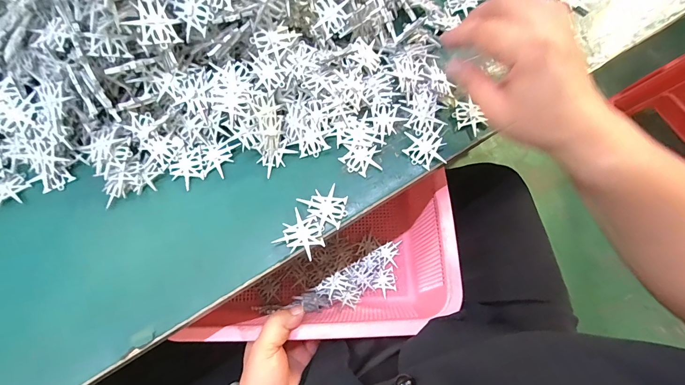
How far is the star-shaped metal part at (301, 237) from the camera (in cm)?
26.4
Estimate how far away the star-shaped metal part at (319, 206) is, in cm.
27.4
